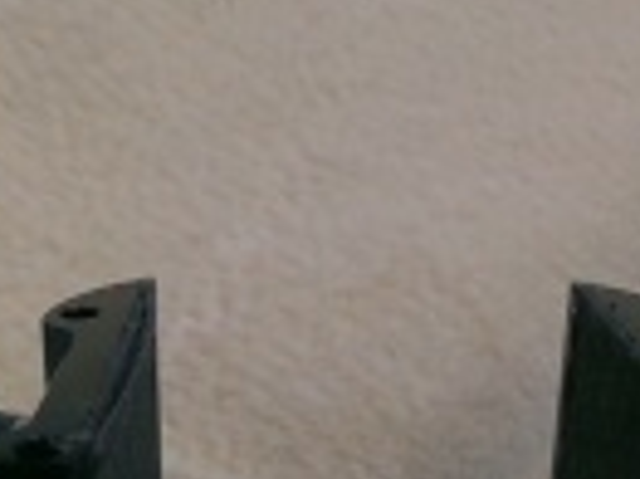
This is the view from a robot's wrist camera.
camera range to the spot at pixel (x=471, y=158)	183mm
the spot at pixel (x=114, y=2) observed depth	200mm
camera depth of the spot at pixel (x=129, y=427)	82mm
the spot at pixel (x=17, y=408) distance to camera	131mm
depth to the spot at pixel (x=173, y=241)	164mm
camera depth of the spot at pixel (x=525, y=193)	178mm
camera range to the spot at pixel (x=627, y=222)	176mm
